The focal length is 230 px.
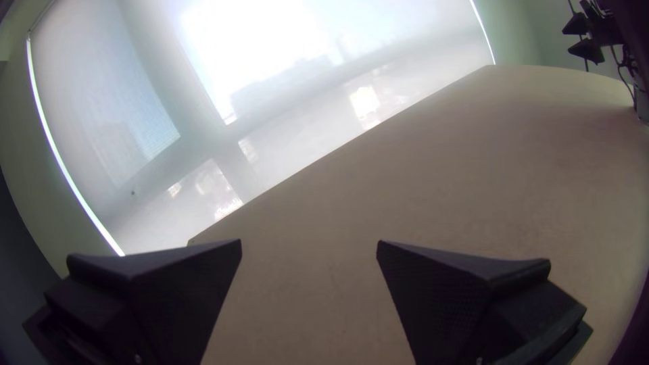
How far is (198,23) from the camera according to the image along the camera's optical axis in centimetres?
48.6

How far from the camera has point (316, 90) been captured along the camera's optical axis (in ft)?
2.142

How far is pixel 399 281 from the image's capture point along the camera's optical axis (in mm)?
84

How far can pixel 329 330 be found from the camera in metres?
0.167

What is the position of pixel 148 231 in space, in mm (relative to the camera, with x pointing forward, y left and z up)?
(640, 536, -149)

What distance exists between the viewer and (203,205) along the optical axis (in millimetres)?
667

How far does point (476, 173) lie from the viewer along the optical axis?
229 millimetres

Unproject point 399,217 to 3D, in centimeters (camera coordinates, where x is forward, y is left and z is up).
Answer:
(24.0, -10.0, -3.3)

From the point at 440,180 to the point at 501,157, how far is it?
97 millimetres

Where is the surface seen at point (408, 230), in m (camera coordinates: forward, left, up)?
(0.219, -0.102, -0.044)

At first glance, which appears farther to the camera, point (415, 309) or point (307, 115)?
point (307, 115)

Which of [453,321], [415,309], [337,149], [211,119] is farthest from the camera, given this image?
[211,119]

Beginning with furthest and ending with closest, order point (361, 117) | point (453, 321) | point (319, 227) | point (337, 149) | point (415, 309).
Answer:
point (361, 117) > point (337, 149) > point (319, 227) > point (415, 309) > point (453, 321)

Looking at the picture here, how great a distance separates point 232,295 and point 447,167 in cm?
31.8

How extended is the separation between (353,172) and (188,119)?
49.1cm

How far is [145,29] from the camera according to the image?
43.4cm

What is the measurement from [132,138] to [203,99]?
0.252 m

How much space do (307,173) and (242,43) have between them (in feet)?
1.417

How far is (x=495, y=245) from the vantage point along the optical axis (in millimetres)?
148

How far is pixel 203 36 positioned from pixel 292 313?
68.5 cm

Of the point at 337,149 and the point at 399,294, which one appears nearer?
the point at 399,294

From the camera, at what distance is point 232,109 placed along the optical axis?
608 millimetres
